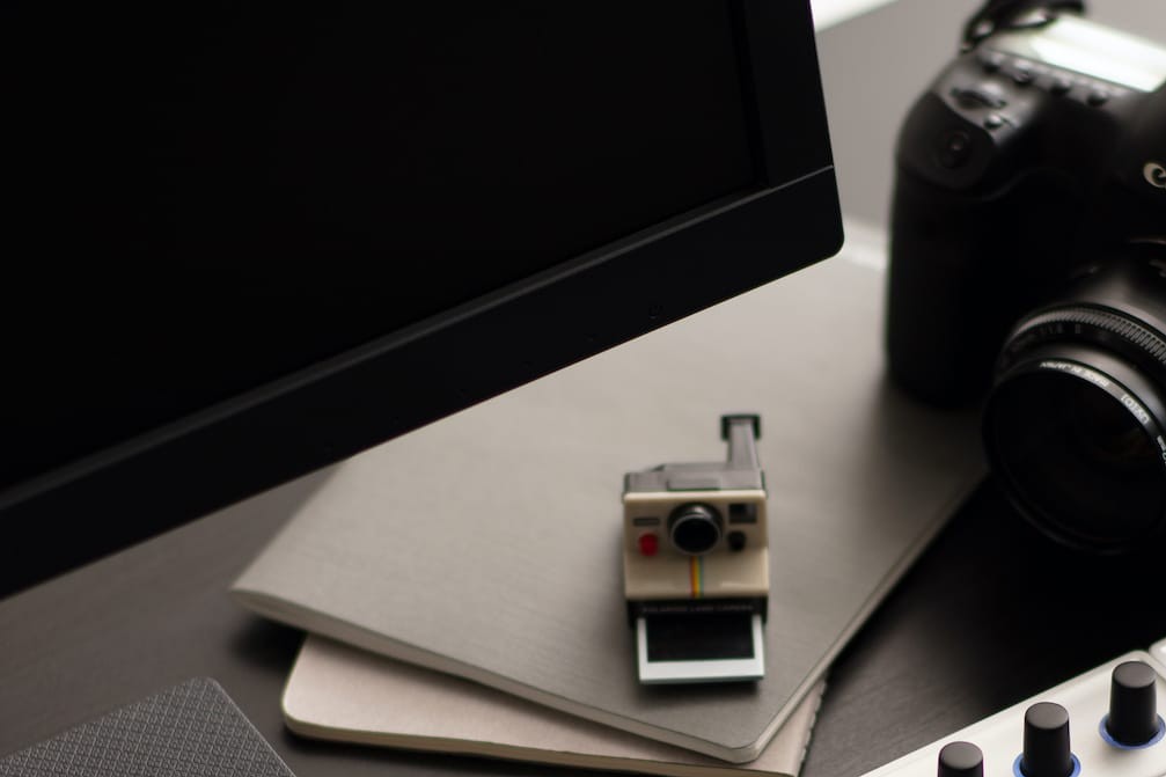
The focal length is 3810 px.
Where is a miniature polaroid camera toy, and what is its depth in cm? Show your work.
Position in the image: (699, 565)
Opposite edges: (688, 681), (728, 416)
Size in the image = √((728 − 688)² + (681 − 416)²) = 268 px
Actual size ≈ 6.6 cm
Distance from the camera = focal length × actual size ÷ size in the image = 3810 × 6.6 ÷ 268 = 93.8 cm
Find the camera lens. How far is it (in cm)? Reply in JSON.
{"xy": [1131, 398], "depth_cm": 92.8}
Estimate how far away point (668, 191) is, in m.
0.885
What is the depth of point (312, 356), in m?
0.852
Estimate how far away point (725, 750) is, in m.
0.921
